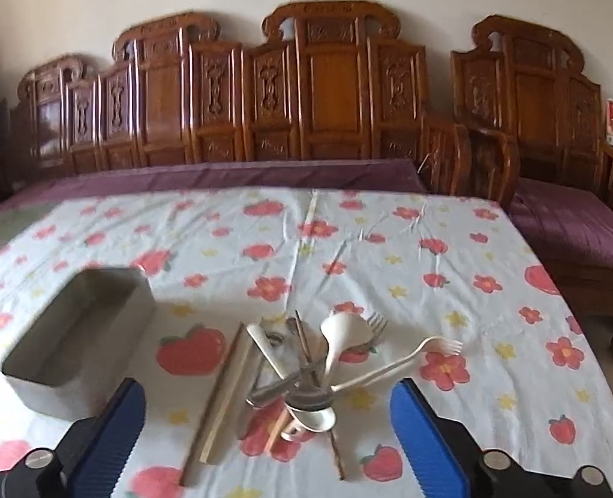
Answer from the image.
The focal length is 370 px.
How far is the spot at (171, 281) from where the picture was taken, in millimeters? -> 492
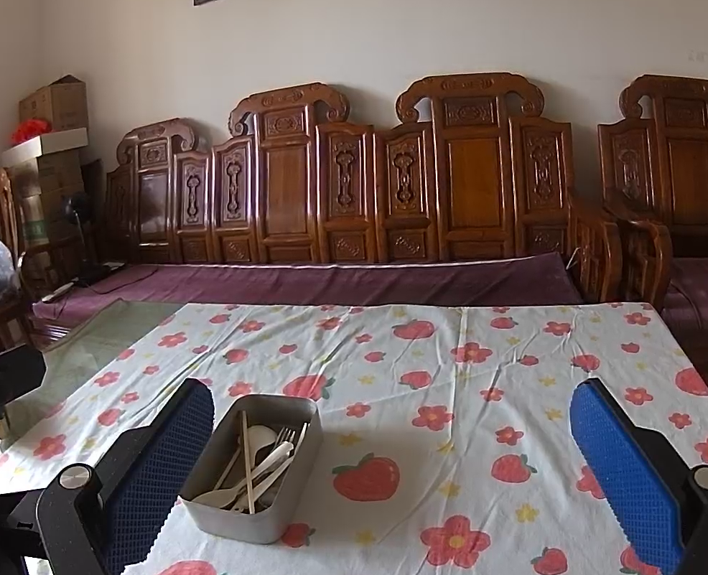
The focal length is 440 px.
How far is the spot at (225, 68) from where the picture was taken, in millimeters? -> 1618
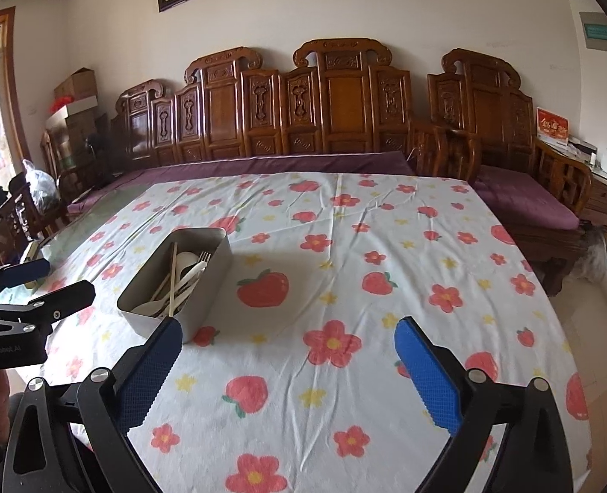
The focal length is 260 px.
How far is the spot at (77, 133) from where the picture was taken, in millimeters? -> 1258
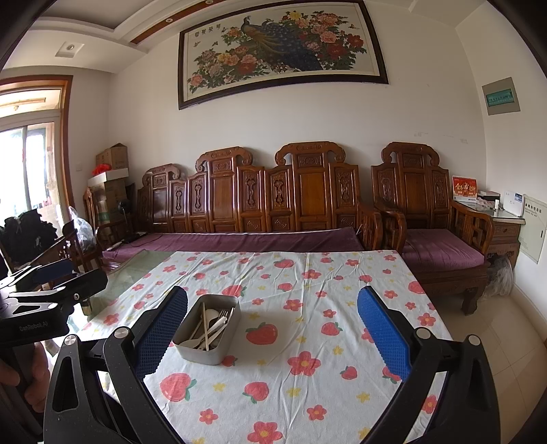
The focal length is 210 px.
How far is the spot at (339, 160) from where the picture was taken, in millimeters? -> 1387
